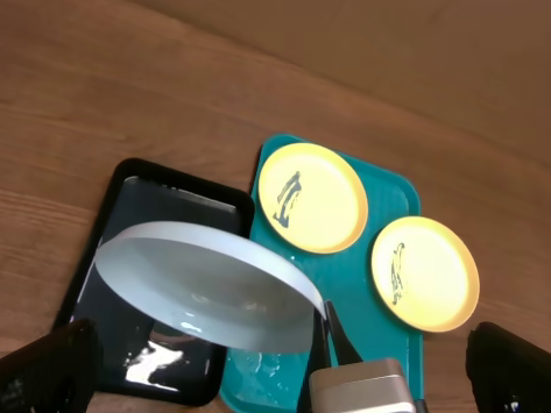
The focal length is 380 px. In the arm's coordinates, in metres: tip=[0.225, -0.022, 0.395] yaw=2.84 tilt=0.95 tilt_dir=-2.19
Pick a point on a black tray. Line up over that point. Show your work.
Black tray: at (133, 204)
Going straight down, the gripper lands at: (146, 366)
Error right in the picture ≈ -0.045 m
Error up in the picture ≈ 0.195 m
Picture right, in the arm's axes = (cos(yaw), sin(yaw)) = (cos(2.84), sin(2.84)) = (-0.955, 0.297)
Picture up, in the arm's axes = (-sin(yaw), cos(yaw)) = (-0.297, -0.955)
Move = error right * picture right + error up * picture up = -0.045 * (-0.955, 0.297) + 0.195 * (-0.297, -0.955) = (-0.015, -0.200) m
Goal = tip + move = (0.225, -0.022) + (-0.015, -0.200) = (0.210, -0.222) m
Length of the move = sqrt((-0.015)^2 + (-0.200)^2) = 0.201 m
Lined up before moving (within 0.02 m)? 0.201 >= 0.02, so no
